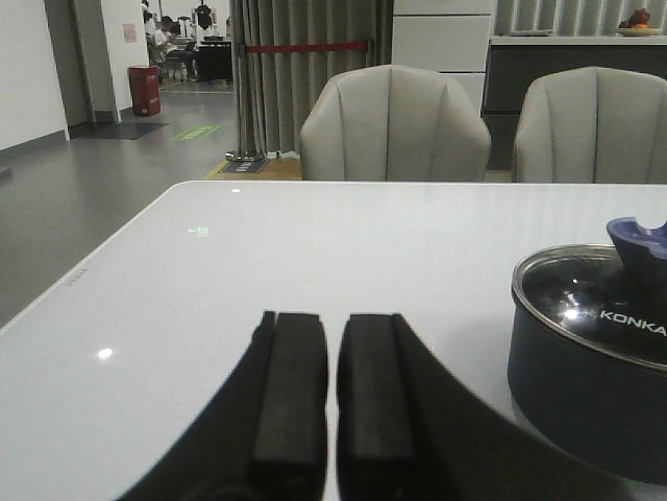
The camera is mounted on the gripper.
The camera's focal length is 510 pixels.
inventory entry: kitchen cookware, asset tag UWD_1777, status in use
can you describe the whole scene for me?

a white table fills most of the view, with two dark gripper fingers at the bottom and a dark lidded pot on the right. two pale upholstered chairs stand on the far side, with cabinets and a curtain behind them. at the back left there's a grey floor, a red bin and someone in the distance.

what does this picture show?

a gripper's dark fingers reach over a white table with a dark round pot at the right, and there are chairs and a wider room behind it.

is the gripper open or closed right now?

it looks nearly closed, with just a thin gap between the two dark fingers.

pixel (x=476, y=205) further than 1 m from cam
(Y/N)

N.

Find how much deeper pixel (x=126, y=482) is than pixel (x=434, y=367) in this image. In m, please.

0.229 m.

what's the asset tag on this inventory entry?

the asset tag is UWD_1777.

